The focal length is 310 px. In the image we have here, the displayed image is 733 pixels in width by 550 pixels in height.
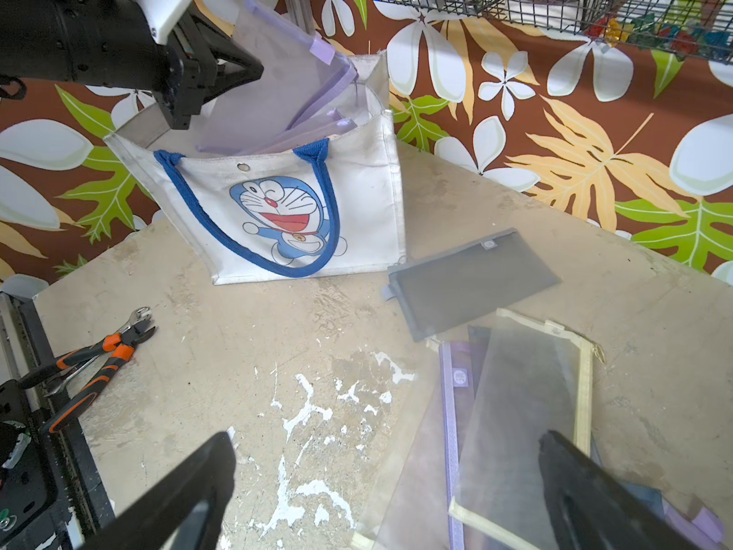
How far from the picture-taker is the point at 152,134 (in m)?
0.37

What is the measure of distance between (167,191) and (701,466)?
0.65 m

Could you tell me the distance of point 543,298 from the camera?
426mm

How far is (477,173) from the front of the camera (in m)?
0.62

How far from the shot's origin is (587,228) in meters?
0.49

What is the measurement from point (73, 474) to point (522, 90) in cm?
77.3

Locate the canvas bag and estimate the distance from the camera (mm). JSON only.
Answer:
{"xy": [365, 190], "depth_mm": 384}

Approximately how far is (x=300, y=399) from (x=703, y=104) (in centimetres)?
58.5

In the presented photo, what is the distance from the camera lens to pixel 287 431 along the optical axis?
0.37 meters

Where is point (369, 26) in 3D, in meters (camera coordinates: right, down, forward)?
(0.008, -0.454, 0.604)

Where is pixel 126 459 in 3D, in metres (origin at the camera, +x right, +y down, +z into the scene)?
(-0.283, 0.204, 0.384)

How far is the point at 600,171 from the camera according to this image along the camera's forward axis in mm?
456

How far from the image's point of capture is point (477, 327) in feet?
1.28

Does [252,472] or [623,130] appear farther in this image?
[623,130]

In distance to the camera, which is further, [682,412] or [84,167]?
[84,167]

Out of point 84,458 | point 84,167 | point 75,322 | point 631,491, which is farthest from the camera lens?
point 84,167

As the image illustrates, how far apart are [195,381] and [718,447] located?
61.2 cm

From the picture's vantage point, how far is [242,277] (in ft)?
1.68
